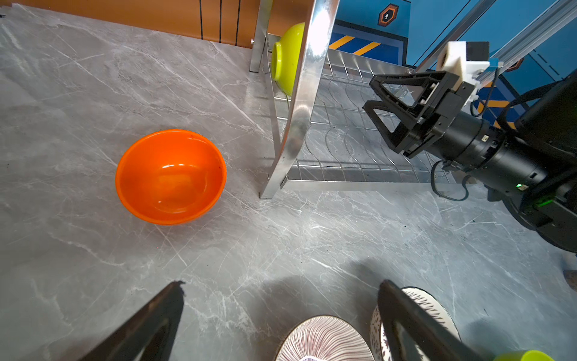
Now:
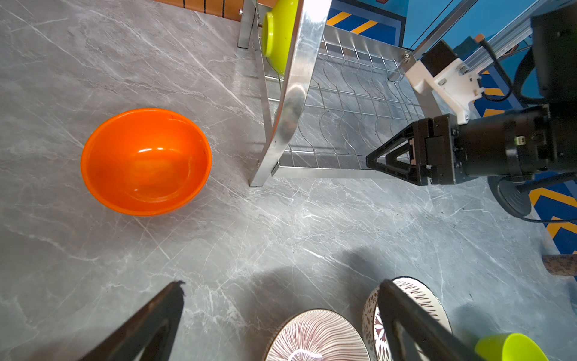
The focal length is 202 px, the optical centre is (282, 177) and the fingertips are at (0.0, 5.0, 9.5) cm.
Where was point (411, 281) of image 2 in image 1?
[419, 292]
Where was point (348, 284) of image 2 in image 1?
[356, 295]
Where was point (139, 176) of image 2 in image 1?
[163, 189]
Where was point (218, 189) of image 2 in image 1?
[231, 201]
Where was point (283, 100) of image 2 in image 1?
[290, 119]
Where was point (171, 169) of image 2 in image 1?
[190, 183]
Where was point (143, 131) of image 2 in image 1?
[166, 149]
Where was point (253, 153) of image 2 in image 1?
[263, 167]
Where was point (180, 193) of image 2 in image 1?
[198, 204]
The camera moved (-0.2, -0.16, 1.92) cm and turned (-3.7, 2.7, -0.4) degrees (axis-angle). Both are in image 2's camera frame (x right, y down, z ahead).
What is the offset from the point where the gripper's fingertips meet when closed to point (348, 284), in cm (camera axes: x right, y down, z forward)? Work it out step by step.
In image 1: (356, 295)
Lens distortion: small
With the camera's turn undone = (356, 295) rotated by (3.7, -2.7, 0.4) degrees = (342, 277)
Disparity in y = 277 - 284 = -7 px, too small to triangulate
Depth by eye: about 27.6 cm
Right of the camera: about 9.0 cm
Down from the camera: about 13.8 cm
Offset = (right, down, depth) - fingertips = (9.0, 13.8, 27.6) - (0.0, 5.0, 9.5) = (9.0, 8.8, 18.1) cm
Between the fingers? no
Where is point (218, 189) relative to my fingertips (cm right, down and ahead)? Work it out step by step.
In image 1: (231, 201)
Lens distortion: small
With the camera's turn undone = (231, 201) rotated by (3.7, -2.7, 0.4) degrees = (221, 188)
Disparity in x = 221 - 218 = 3 px, too small to triangulate
Depth by eye: about 26.8 cm
Right of the camera = (x - centre x) * depth / focal length = (218 - 282) * 26.8 / 202 = -8.5 cm
Down from the camera = (y - centre y) * depth / focal length = (189 - 177) * 26.8 / 202 = 1.6 cm
Offset = (right, down, depth) - fingertips = (-8.5, 1.6, 26.8) - (0.0, 5.0, 9.5) = (-8.5, -3.4, 17.3) cm
Between the fingers? no
